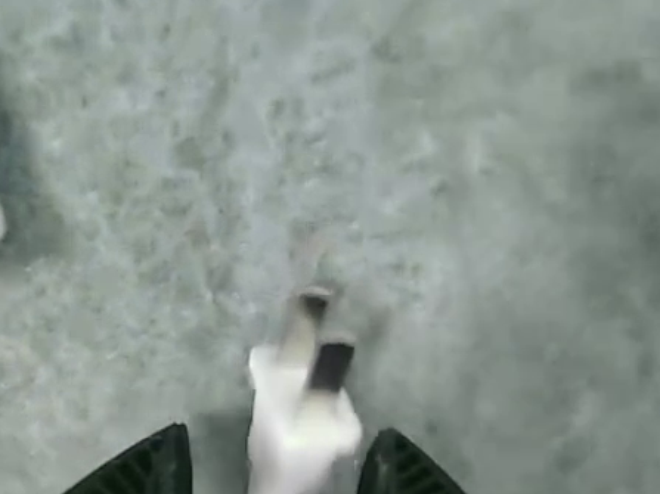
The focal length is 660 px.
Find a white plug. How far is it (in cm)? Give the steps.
Position in the image: (306, 426)
Opposite edges: (251, 423), (361, 426)
Size in the image = sqrt((361 - 251)^2 + (426 - 423)^2) = 110 px
Physical size ≈ 2.0 cm
Distance from the camera = focal length * physical size / size in the image = 660 * 2.0 / 110 = 12.0 cm
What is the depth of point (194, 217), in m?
0.110
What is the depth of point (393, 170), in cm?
10.7
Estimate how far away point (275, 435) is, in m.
0.116
